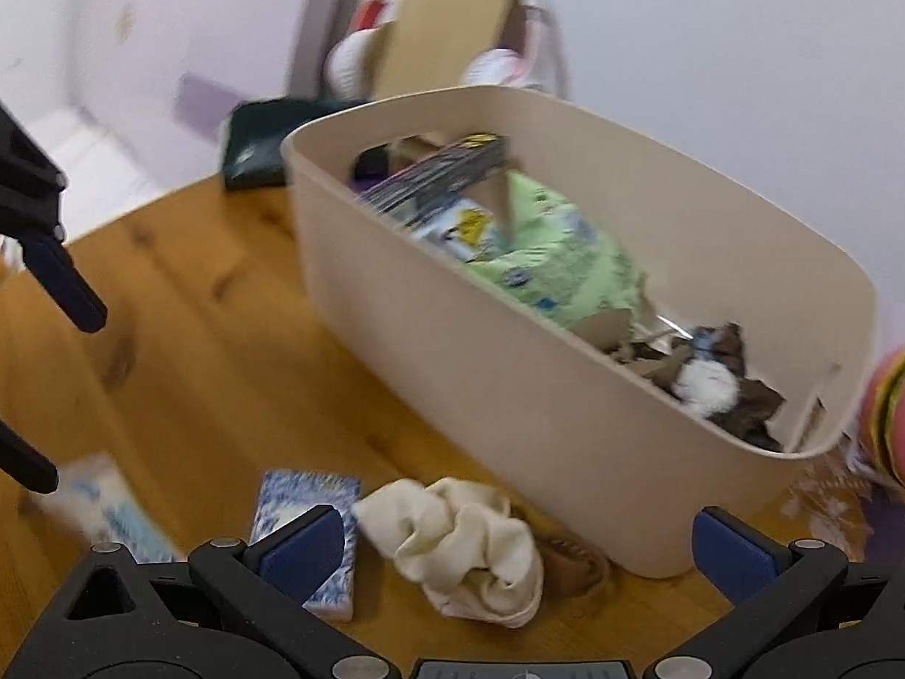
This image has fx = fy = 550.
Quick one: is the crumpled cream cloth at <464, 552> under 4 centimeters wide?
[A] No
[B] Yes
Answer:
A
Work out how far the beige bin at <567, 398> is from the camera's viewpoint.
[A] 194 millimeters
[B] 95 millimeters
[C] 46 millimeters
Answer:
A
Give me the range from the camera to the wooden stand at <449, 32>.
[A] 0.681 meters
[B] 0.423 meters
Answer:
B
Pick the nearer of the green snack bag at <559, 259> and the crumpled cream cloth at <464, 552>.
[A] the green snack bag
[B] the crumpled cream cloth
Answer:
B
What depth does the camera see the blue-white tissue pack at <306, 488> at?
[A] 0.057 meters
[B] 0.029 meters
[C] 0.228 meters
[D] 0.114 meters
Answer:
C
